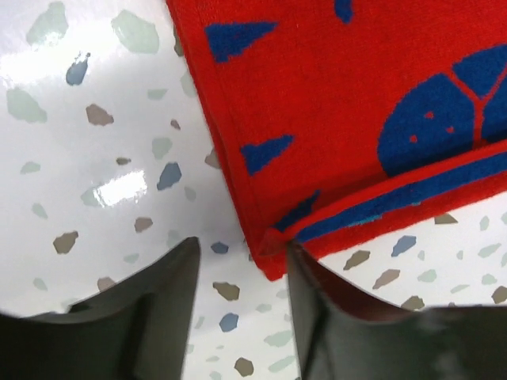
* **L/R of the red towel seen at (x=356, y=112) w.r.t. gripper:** right
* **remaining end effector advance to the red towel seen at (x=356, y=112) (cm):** 4.6
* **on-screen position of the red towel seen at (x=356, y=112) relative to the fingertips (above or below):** above
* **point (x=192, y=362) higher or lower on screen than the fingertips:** lower
